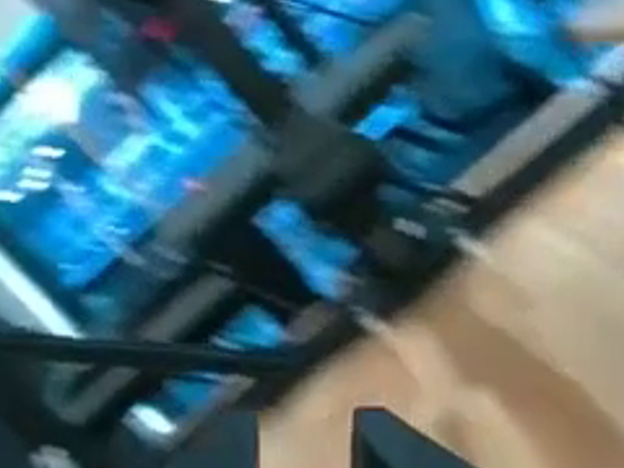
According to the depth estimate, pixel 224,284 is forty-six inches from the camera.
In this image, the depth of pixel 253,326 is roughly forty-seven inches.
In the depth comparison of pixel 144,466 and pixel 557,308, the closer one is pixel 557,308.
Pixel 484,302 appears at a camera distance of twenty-six inches.
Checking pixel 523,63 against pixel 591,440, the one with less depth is pixel 591,440.
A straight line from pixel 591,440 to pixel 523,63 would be one hundred three inches long.
